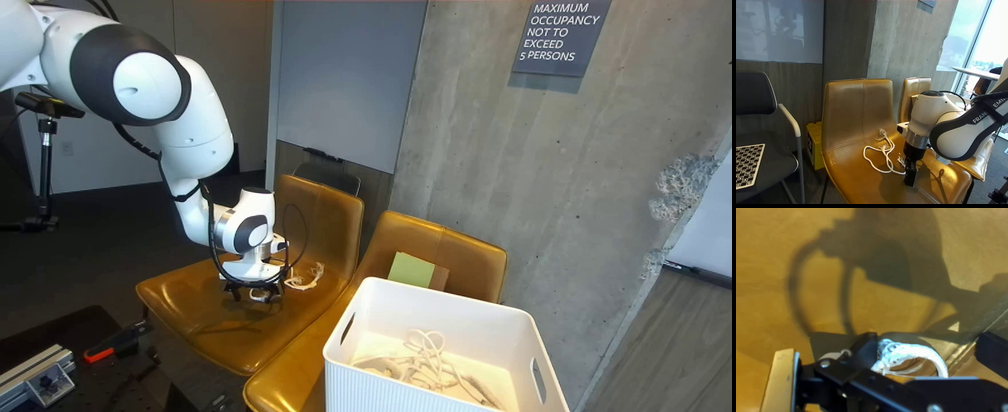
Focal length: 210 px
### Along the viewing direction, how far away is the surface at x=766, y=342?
138 millimeters

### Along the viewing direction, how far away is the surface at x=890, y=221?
109 millimeters

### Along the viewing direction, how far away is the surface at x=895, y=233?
112 millimeters

